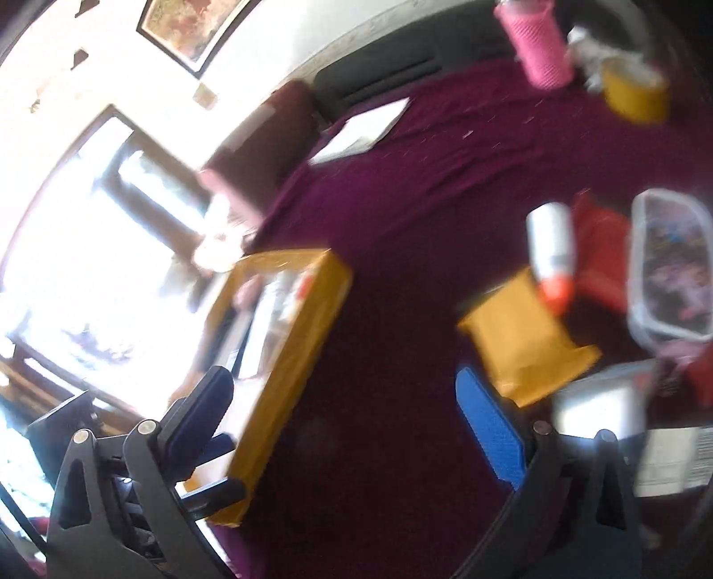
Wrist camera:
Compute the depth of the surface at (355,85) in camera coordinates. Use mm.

1187

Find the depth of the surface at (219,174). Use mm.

1162

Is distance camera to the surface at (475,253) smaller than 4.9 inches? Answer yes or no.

No

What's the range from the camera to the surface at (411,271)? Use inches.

9.4

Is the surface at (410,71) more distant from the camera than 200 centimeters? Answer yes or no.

No

